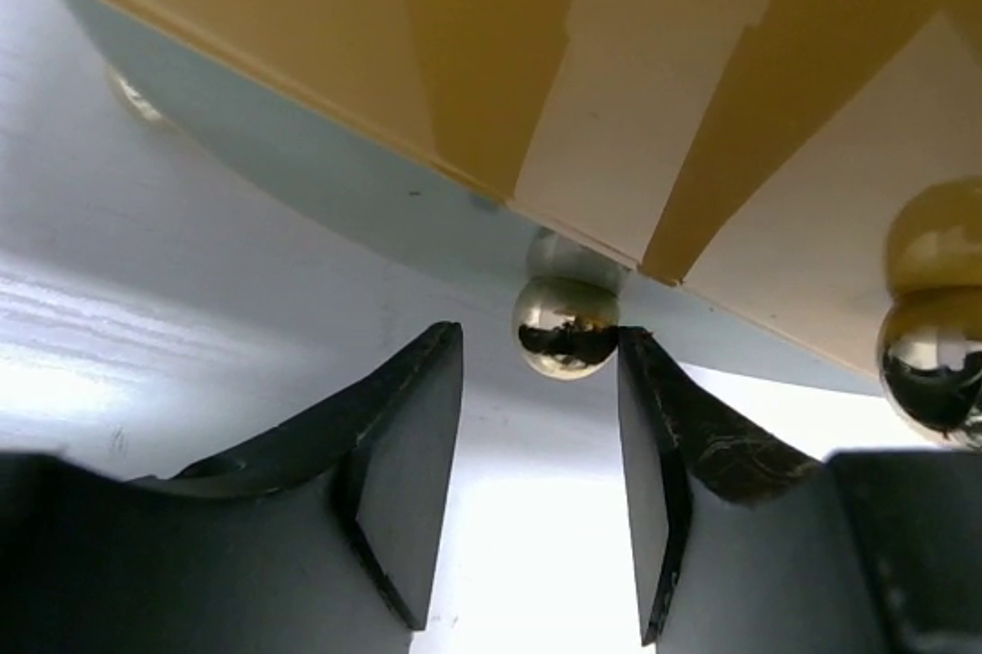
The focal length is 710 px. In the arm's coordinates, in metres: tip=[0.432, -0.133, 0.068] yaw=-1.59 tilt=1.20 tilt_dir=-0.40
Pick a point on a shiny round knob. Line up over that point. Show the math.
Shiny round knob: pixel (979, 363)
Where the gripper would land: (537, 340)
Error right in the picture ≈ -0.004 m
Error up in the picture ≈ -0.006 m
Picture right, in the arm's axes = (cos(yaw), sin(yaw)) = (cos(-1.59), sin(-1.59)) = (-0.019, -1.000)
Picture up, in the arm's axes = (-sin(yaw), cos(yaw)) = (1.000, -0.019)
Move = error right · picture right + error up · picture up = -0.004 · (-0.019, -1.000) + (-0.006) · (1.000, -0.019) = (-0.006, 0.004) m
Goal = tip + move = (0.432, -0.133) + (-0.006, 0.004) = (0.426, -0.129) m
Length of the move = √((-0.006)² + 0.004²) = 0.007 m
Lined up before moving (within 0.02 m)? 0.007 < 0.02, so yes
